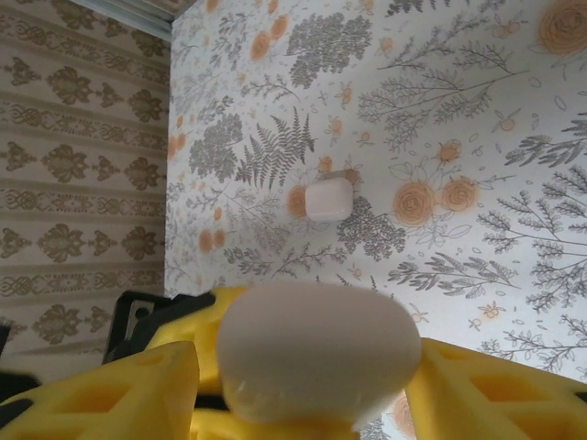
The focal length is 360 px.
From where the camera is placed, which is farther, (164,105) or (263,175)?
(164,105)

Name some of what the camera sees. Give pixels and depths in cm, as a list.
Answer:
- white rounded charging case (312, 352): 7.7 cm

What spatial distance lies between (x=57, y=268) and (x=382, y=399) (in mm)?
696

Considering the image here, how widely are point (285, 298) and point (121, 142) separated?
0.727 m

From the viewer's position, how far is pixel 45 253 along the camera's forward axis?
1.996 ft

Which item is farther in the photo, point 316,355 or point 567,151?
point 567,151

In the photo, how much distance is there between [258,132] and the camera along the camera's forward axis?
49.7 centimetres

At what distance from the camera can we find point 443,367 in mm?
73

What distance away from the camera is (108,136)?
26.99 inches

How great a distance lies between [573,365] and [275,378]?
0.263 meters

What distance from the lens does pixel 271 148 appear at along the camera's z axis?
47.6 centimetres

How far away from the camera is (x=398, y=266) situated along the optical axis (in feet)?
1.112

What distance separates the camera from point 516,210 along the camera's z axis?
0.271 m

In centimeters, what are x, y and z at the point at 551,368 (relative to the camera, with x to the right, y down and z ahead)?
(18.1, 10.6, 25.1)

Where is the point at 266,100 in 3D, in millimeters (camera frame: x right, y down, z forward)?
(-40, -162, 487)

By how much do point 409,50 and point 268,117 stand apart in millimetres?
206

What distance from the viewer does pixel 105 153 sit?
0.681 metres

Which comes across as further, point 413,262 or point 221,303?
point 413,262
